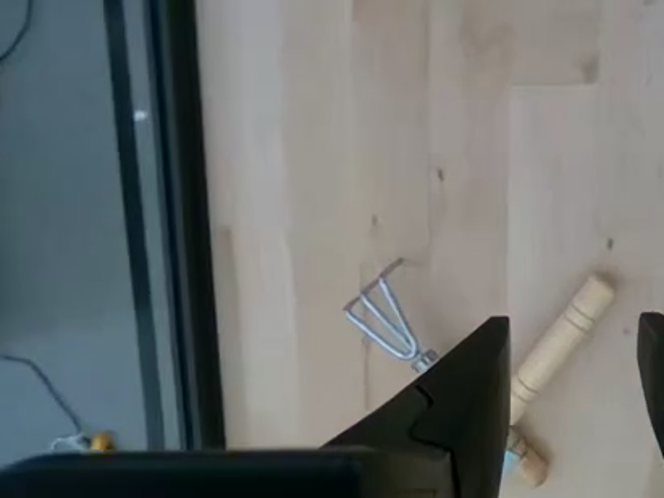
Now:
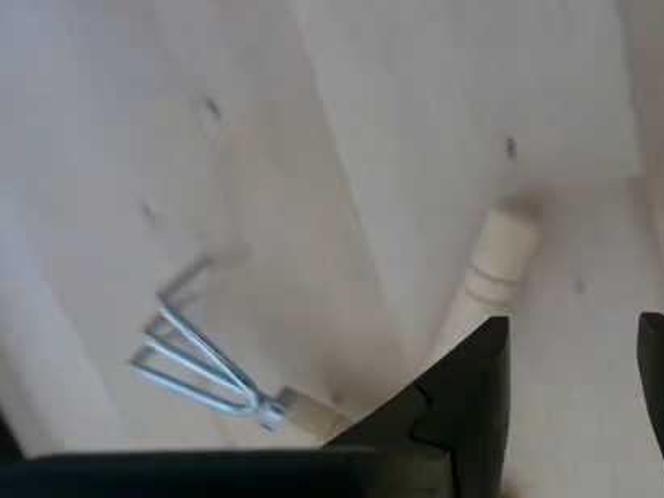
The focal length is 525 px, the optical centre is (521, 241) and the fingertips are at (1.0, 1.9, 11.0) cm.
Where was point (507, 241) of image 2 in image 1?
[595, 296]
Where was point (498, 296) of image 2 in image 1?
[584, 326]
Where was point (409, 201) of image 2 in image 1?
[545, 257]
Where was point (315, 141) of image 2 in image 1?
[496, 208]
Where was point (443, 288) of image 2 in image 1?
[551, 313]
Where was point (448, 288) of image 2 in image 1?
[554, 314]
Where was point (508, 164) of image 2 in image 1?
[606, 251]
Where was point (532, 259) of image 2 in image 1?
[606, 310]
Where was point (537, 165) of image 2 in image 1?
[621, 256]
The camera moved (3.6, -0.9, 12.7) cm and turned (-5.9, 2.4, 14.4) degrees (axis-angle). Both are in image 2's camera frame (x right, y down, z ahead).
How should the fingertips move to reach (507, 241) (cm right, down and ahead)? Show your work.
Same point in image 1: (595, 296)
Lens distortion: small
Without the rotation = (595, 296) rotated by (5.9, -2.4, -14.4) degrees = (577, 225)
Disparity in x = 577 - 507 = 70 px
Pixels from centre = 577 - 521 = 56 px
Depth = (focal length × move right - pixels from centre × move ahead) / disparity = (525 × 3.6 - 56 × 12.7) / 70 = (1890 - 711.2) / 70 = 1178.8 / 70 = 16.8 cm
Right of the camera = (x - centre x) × depth / focal length = (507 - 521) × 16.8 / 525 = -0.4 cm
Down from the camera = (y - centre y) × depth / focal length = (241 - 241) × 16.8 / 525 = 0.0 cm
Offset = (right, down, depth) - fingertips = (-0.4, 0.0, 16.8) - (1.0, 1.9, 11.0) = (-1.4, -1.9, 5.8) cm
Would closing now pinch that exact spot? no
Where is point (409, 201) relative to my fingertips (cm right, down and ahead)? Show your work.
Same point in image 1: (545, 257)
Lens distortion: small
Without the rotation = (545, 257) rotated by (5.9, -2.4, -14.4) degrees = (520, 200)
Disparity in x = 520 - 409 = 111 px
Pixels from centre = 520 - 521 = -1 px
Depth = (focal length × move right - pixels from centre × move ahead) / disparity = (525 × 3.6 - (-1) × 12.7) / 111 = (1890 - (-12.7)) / 111 = 1902.7 / 111 = 17.1 cm
Right of the camera = (x - centre x) × depth / focal length = (409 - 521) × 17.1 / 525 = -3.6 cm
Down from the camera = (y - centre y) × depth / focal length = (201 - 241) × 17.1 / 525 = -1.3 cm
Offset = (right, down, depth) - fingertips = (-3.6, -1.3, 17.1) - (1.0, 1.9, 11.0) = (-4.6, -3.2, 6.1) cm
Would closing now pinch that exact spot? no
